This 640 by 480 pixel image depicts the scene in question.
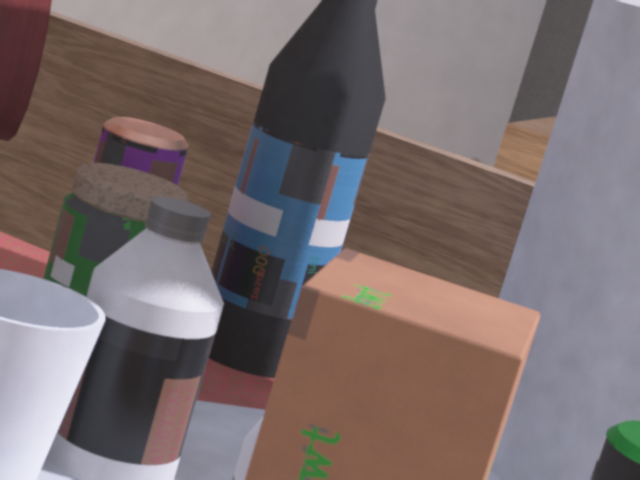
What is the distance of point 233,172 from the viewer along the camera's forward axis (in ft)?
4.594

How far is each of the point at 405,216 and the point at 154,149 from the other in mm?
303

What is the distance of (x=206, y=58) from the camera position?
427.6 cm

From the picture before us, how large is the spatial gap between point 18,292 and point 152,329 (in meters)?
0.069

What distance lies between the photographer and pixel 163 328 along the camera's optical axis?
87.7 cm

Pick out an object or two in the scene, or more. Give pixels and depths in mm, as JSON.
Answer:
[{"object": "bottle", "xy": [144, 352], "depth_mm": 879}]

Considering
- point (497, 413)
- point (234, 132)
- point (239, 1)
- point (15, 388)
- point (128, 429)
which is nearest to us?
point (497, 413)

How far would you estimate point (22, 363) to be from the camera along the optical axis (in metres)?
0.824

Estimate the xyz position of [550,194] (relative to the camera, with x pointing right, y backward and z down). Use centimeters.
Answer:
(13.5, -108.0, -2.7)

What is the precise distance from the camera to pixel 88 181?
102.6cm

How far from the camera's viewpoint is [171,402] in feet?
2.929

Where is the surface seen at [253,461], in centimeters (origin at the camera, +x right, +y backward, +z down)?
(-2.1, -59.0, 7.1)

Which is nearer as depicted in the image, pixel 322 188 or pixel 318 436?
pixel 318 436

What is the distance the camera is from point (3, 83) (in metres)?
1.040

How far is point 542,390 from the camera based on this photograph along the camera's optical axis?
105.3 cm

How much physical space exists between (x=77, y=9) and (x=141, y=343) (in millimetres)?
3246

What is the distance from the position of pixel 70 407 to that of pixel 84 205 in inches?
6.52
